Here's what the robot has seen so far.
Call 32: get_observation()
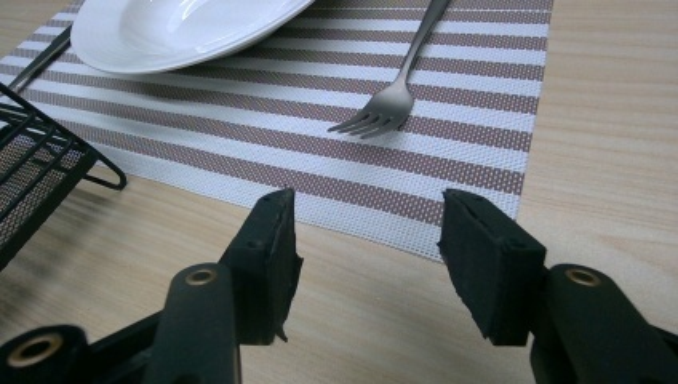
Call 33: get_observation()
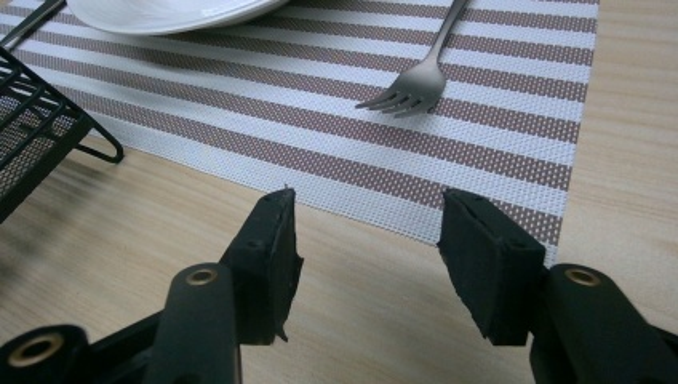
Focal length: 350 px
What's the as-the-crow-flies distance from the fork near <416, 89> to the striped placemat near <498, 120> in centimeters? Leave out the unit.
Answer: 3.9
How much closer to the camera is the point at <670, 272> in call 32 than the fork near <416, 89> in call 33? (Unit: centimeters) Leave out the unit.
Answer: 4.4
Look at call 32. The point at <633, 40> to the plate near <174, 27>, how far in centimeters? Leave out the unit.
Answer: 29.6
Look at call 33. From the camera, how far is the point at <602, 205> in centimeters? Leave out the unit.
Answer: 12.3
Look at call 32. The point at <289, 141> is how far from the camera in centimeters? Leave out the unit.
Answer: 18.7
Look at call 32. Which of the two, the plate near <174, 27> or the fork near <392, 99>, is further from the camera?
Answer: plate
